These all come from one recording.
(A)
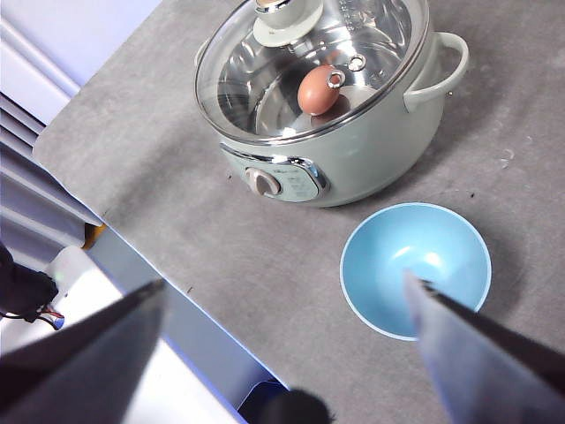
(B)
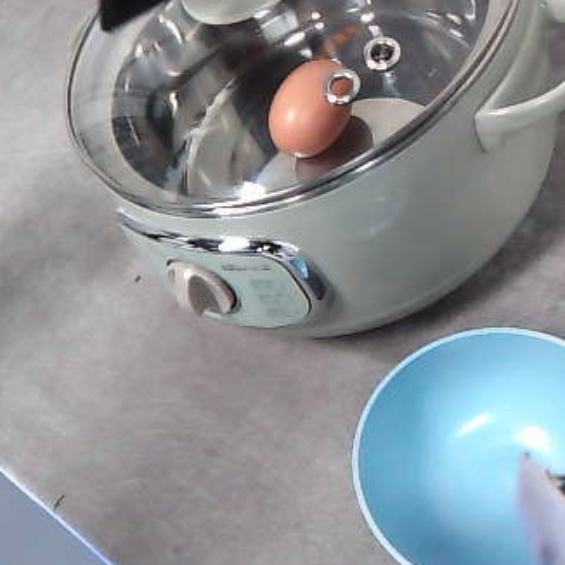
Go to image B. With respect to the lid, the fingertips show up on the right side of the frame.
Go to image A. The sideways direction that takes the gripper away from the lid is left.
